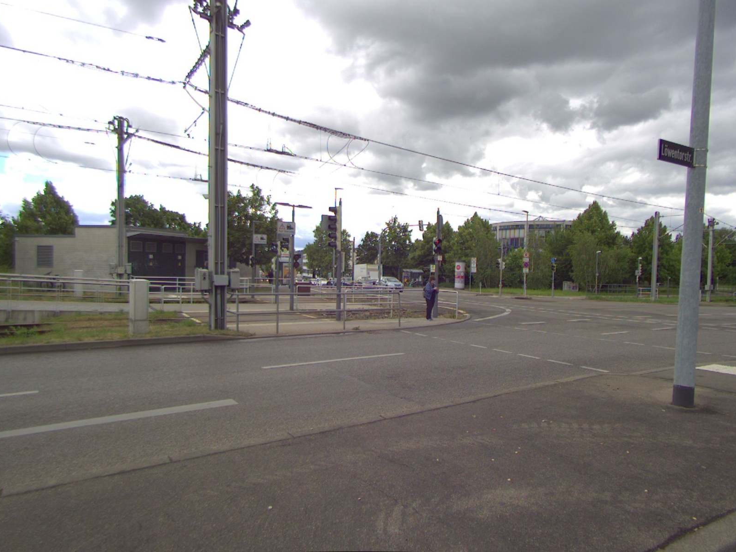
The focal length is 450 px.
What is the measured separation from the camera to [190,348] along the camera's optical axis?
869cm

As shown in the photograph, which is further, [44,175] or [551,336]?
[44,175]

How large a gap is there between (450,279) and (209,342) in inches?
2793

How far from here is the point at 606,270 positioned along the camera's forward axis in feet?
190

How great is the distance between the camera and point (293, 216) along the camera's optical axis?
715 inches

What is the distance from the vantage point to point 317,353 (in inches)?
332

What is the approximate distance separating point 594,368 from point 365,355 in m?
3.89

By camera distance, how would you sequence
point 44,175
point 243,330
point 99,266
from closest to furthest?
point 243,330
point 99,266
point 44,175

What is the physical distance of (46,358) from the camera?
293 inches

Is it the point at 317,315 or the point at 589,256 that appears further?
the point at 589,256

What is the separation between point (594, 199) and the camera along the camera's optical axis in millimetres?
67633

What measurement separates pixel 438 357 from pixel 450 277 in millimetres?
71580

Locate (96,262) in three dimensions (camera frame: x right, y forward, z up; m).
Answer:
(-16.27, 26.88, 0.75)

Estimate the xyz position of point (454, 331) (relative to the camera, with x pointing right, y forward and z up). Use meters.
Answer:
(2.33, 12.25, -1.44)

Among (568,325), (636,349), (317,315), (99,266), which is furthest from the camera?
(99,266)

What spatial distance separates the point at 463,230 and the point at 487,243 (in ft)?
42.4

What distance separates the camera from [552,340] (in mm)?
10881

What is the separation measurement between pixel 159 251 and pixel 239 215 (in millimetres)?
5645

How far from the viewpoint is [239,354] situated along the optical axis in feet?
26.7

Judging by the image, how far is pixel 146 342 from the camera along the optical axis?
9.21 m

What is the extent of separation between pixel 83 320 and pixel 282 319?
18.2 ft

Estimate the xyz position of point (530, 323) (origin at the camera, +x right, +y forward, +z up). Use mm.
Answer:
(5272, 14831, -1485)

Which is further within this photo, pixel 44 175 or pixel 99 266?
pixel 44 175
